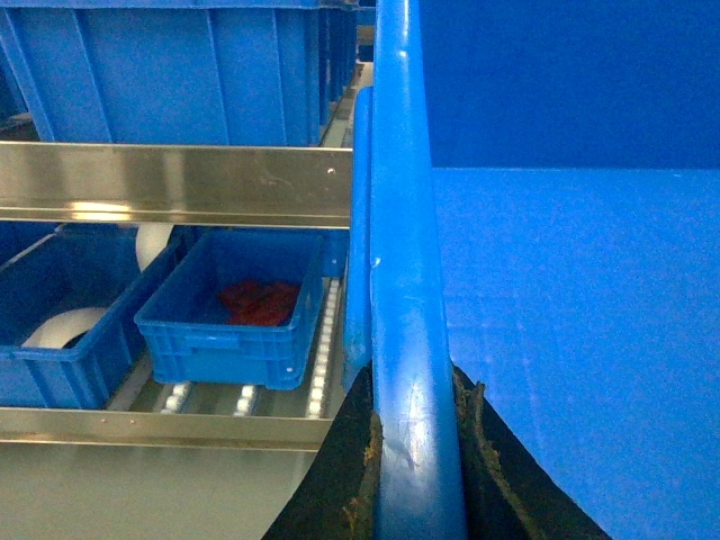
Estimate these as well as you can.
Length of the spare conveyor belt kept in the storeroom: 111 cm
### Do you think point <90, 273> or point <100, 127> is closer to the camera?
point <100, 127>

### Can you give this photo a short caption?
A blue bin held close to the camera in front of a metal rack with blue crates.

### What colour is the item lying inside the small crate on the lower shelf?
Dark red

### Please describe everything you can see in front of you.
A large blue plastic surface fills the right side of my view, with its rim running up the middle and dark gripper parts at the bottom. To the left is a metal rack with blue containers on it. Some white rounded objects and something red are in the containers on the lower level.

### Tell me how far into the scene the point at <231, 311> sits, measured from the camera. Give it in mm. Just the number.
1145

### What is the depth value of point <331, 154>? Give it in mm. Just the number.
539

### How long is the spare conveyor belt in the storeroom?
The spare conveyor belt is 111 cm long.

